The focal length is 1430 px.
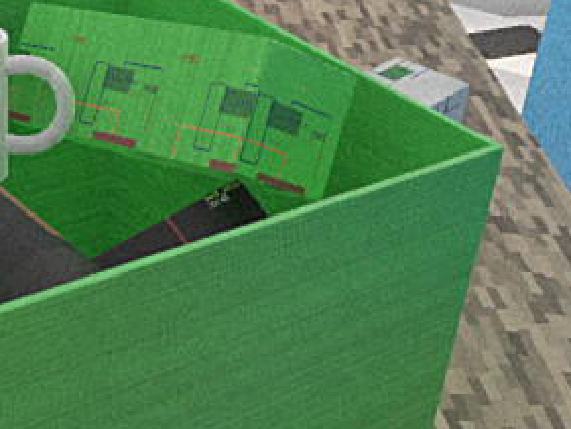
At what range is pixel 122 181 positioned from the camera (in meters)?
0.97

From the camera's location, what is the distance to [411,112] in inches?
30.15

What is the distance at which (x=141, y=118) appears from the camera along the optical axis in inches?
29.35

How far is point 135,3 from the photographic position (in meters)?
0.91

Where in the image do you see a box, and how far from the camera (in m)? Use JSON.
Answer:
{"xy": [187, 96], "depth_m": 0.726}
